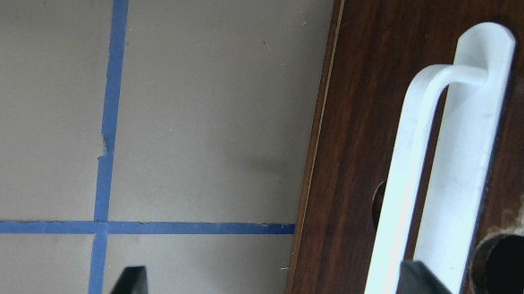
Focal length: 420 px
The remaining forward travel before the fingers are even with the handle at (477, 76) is three centimetres.
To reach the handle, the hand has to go right.
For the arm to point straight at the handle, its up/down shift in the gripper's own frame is eight centimetres up.
